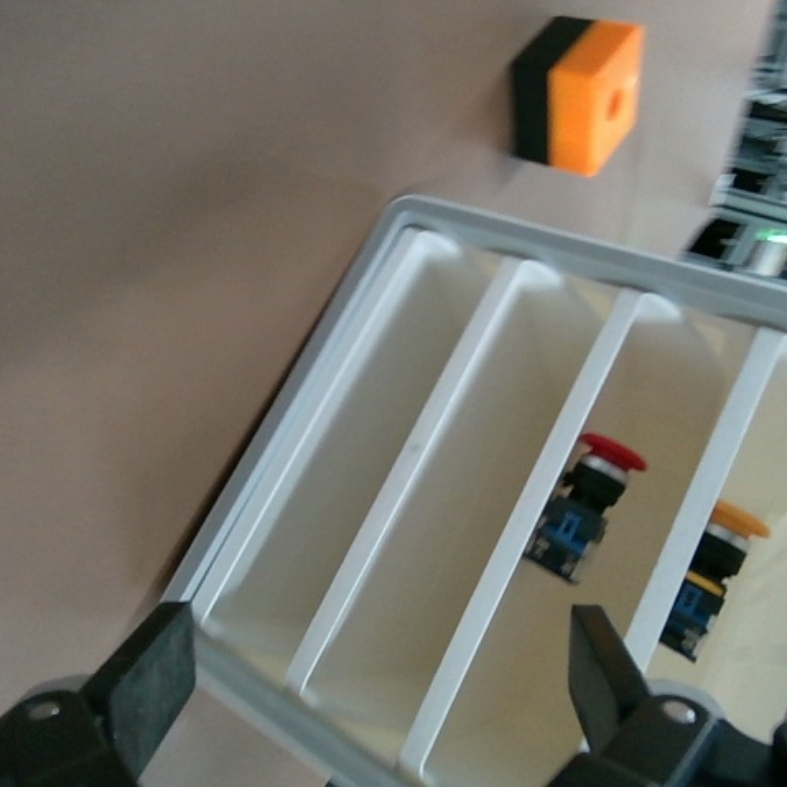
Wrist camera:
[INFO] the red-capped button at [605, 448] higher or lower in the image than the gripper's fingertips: Higher.
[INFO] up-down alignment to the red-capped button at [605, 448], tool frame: 2.1 centimetres up.
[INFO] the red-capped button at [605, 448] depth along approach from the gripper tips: 17.3 centimetres.
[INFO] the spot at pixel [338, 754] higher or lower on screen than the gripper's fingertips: Lower.
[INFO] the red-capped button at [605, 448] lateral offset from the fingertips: 10.6 centimetres right.
